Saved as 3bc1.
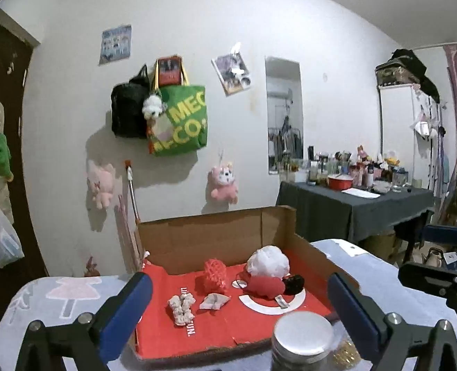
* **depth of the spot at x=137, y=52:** 107 centimetres
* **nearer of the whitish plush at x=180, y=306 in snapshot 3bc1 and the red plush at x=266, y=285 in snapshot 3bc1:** The whitish plush
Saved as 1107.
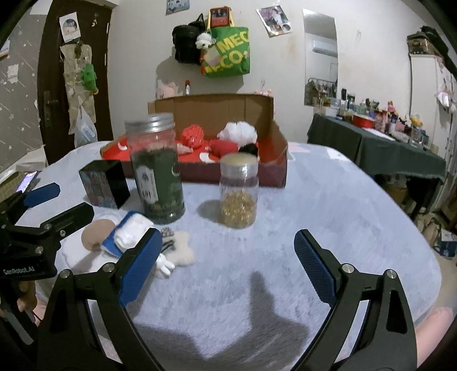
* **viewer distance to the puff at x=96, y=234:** 16 centimetres
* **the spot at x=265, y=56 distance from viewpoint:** 104 centimetres
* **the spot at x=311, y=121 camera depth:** 124 centimetres
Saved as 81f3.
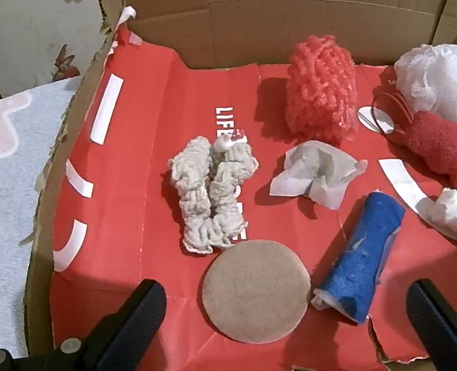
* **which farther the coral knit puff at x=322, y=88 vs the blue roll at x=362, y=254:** The coral knit puff
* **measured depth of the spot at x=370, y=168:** 19 centimetres
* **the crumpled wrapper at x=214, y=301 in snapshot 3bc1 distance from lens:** 33 centimetres
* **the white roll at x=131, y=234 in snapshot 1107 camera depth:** 15 centimetres
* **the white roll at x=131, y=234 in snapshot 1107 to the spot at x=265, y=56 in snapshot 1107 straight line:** 138 centimetres
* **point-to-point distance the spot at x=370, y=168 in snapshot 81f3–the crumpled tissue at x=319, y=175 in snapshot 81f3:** 5 centimetres
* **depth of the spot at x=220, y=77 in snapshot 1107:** 108 centimetres
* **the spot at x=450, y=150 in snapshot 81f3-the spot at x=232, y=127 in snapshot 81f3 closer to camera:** The spot at x=450, y=150 in snapshot 81f3
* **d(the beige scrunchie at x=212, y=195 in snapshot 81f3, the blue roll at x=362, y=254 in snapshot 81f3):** 8 centimetres
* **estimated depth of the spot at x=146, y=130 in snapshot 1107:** 15 centimetres
